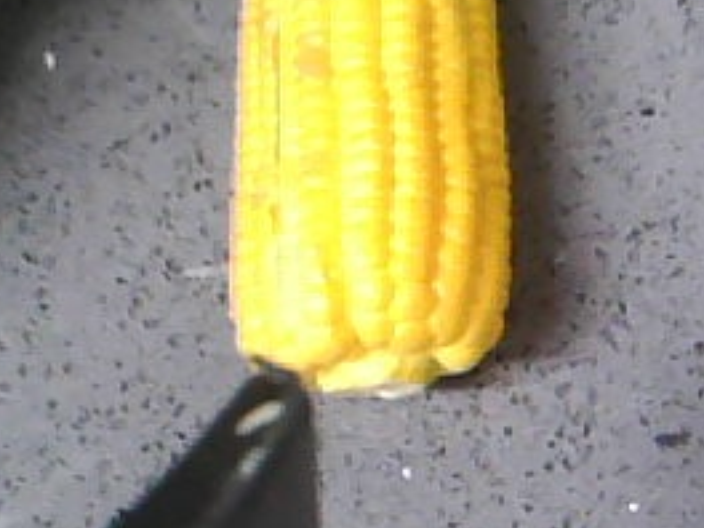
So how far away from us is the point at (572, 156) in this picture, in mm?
264 millimetres.

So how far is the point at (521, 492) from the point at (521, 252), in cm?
4.6 centimetres.

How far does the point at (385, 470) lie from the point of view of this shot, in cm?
25.7 centimetres.

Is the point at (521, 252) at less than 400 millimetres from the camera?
Yes.

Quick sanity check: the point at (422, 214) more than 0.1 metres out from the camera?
Yes.

